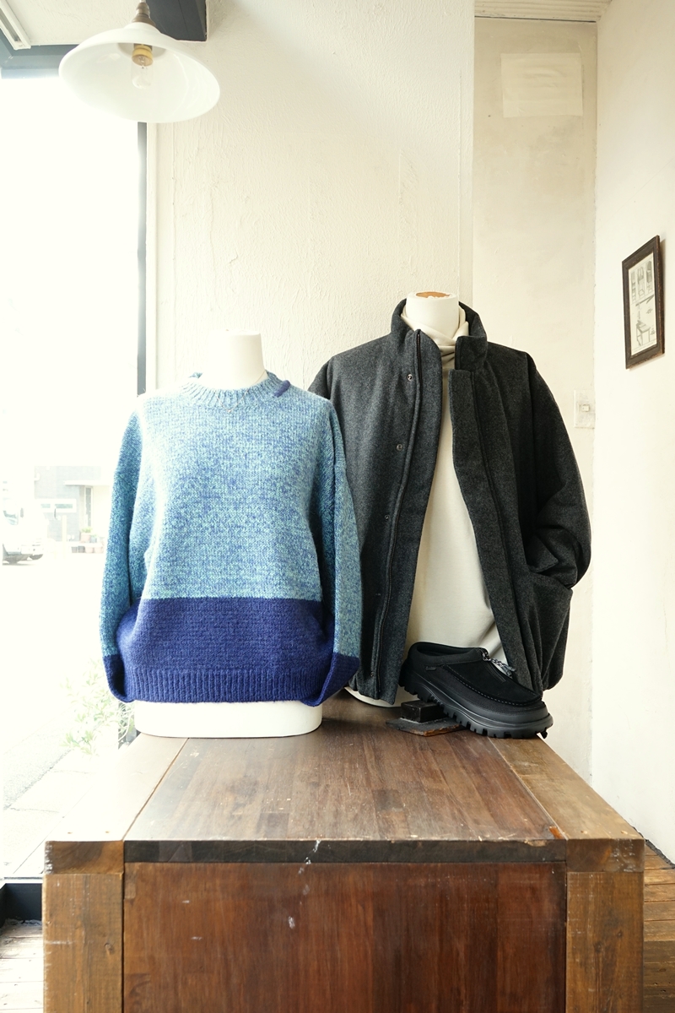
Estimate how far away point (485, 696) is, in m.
1.34
